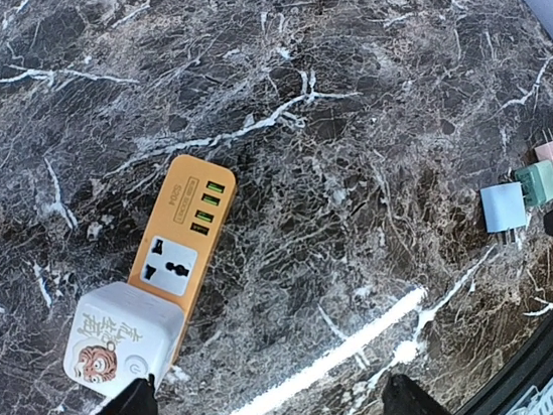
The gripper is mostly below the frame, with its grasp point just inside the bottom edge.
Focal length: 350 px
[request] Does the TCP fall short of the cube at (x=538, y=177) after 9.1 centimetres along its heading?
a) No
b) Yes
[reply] b
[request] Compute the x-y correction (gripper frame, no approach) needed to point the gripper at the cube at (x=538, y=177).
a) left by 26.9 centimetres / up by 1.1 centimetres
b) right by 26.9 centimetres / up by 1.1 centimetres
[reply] b
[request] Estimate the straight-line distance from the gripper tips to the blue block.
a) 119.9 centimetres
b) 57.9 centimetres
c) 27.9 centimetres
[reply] c
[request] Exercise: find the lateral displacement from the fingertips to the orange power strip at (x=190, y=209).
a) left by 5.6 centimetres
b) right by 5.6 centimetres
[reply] a
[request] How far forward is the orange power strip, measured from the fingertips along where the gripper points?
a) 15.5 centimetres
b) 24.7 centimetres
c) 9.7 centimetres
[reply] a
